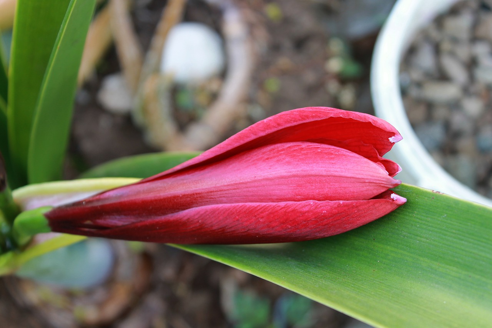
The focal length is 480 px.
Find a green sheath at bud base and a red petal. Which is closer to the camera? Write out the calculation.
Green sheath at bud base: at (30, 224), depth ≈ 14.6 cm
Red petal: at (249, 221), depth ≈ 12.3 cm
Depths: 12.3 < 14.6
Closer: red petal
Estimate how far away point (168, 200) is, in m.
0.13
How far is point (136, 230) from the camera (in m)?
0.13
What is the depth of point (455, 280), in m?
0.12
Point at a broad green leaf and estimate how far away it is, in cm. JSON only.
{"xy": [139, 165], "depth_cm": 18.1}
